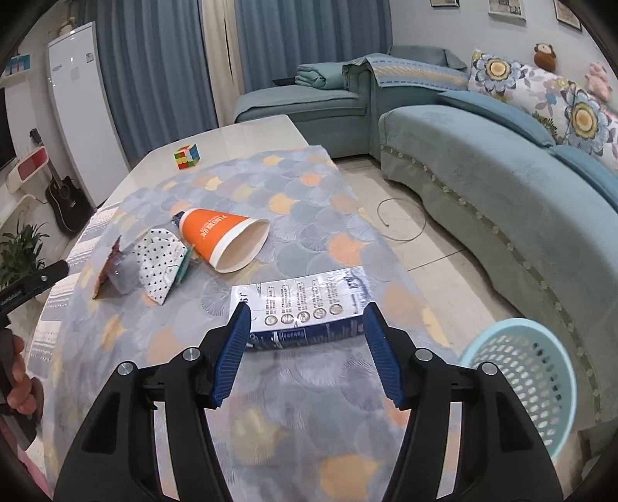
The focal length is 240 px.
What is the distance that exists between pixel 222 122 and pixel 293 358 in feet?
7.275

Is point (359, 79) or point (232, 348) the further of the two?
point (359, 79)

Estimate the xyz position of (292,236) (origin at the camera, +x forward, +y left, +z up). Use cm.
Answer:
(32.7, 2.3, 2.1)

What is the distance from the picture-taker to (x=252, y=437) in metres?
0.150

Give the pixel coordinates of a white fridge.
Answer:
(81, 100)

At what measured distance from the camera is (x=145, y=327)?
23.3cm

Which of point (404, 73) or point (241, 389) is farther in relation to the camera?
point (404, 73)

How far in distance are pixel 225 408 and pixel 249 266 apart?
17.4cm

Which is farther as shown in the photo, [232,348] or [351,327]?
[351,327]

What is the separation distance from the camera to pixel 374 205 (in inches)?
41.00

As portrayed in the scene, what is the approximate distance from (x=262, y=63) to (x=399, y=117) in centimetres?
151.1

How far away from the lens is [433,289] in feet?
2.293

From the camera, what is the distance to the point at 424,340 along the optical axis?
0.199 m

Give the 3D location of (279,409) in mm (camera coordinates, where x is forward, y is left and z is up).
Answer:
(168, 26, -134)

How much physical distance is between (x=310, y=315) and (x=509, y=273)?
706 mm

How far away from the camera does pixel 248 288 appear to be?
22.2 centimetres

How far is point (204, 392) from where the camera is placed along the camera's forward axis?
6.1cm

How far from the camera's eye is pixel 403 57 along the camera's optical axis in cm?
143.5

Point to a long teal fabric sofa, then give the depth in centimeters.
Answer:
(502, 166), 48.5 centimeters
